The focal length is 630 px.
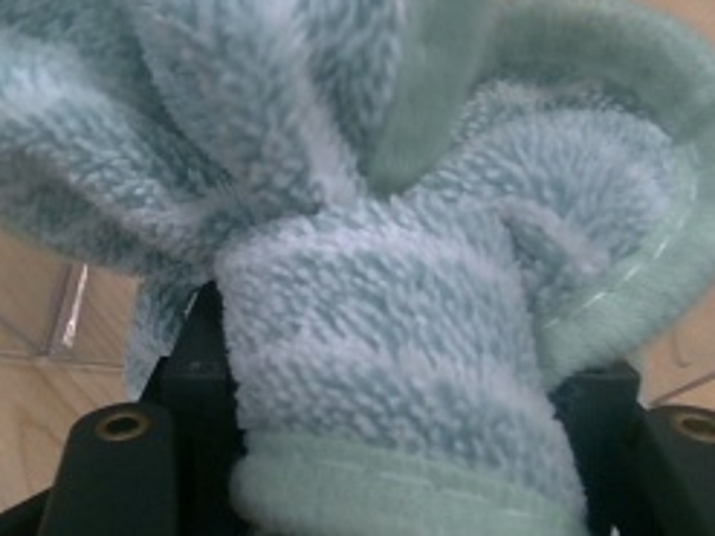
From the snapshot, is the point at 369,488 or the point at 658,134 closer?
the point at 369,488

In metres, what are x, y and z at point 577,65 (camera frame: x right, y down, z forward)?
(0.028, -0.026, 0.083)

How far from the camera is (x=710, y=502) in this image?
0.059 metres

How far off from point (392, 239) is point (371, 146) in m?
0.012

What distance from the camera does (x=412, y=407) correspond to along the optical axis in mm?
64

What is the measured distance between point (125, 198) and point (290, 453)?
0.036 m

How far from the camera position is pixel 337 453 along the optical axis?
64mm

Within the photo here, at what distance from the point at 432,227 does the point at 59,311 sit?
0.136 metres

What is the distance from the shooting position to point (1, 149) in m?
0.070

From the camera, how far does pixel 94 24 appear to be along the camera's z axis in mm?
71

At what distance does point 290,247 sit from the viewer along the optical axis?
7.2 cm

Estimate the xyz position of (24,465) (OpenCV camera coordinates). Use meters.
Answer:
(-0.085, 0.050, 0.153)

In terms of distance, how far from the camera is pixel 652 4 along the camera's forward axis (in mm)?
239

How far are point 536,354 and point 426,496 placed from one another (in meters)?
0.025

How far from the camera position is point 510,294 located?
0.074m

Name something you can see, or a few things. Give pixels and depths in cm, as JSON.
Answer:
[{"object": "sock", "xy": [383, 328], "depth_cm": 6.7}]
